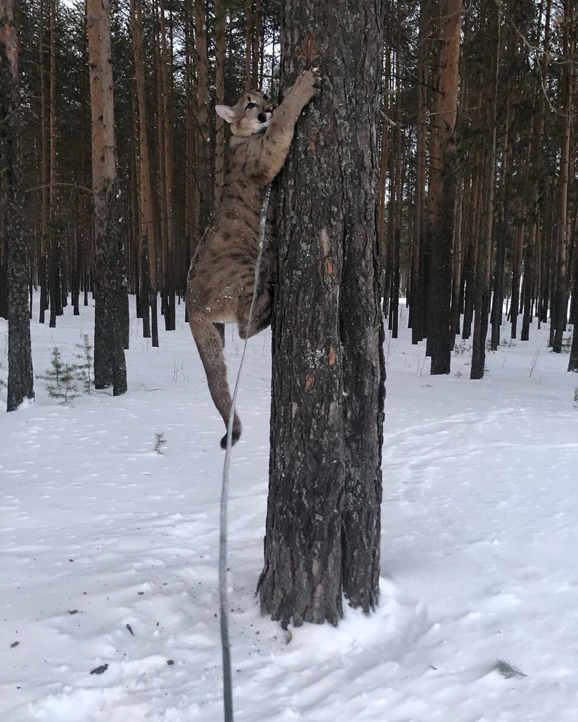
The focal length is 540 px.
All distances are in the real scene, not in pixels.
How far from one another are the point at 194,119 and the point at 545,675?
18230mm

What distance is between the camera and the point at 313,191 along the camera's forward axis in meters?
2.59

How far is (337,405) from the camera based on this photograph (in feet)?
8.68

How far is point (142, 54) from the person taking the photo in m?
16.0

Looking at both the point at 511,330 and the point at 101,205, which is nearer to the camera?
the point at 101,205

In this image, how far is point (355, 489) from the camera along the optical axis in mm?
2770

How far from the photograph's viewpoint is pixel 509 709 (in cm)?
201

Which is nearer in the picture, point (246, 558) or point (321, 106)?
point (321, 106)

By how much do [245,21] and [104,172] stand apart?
9.45 metres

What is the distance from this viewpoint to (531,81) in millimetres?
12148

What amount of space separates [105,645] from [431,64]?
1531 cm

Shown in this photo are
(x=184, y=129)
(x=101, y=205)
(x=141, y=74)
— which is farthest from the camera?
(x=184, y=129)

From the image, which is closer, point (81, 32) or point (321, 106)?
point (321, 106)

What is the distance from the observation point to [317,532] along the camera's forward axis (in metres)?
2.66

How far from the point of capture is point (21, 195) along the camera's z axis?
7.57 metres

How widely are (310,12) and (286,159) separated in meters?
0.66

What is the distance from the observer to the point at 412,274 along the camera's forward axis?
2053 cm

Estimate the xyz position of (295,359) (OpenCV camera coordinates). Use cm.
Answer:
(3, -1, 263)

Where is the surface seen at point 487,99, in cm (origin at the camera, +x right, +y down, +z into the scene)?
(442, -582, 1202)

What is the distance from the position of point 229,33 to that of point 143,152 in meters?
4.56

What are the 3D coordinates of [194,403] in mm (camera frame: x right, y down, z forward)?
(-1475, 661, 8383)

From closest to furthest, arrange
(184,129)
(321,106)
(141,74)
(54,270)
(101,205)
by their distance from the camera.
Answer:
(321,106)
(101,205)
(141,74)
(54,270)
(184,129)

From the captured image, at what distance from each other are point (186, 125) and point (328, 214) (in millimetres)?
20643
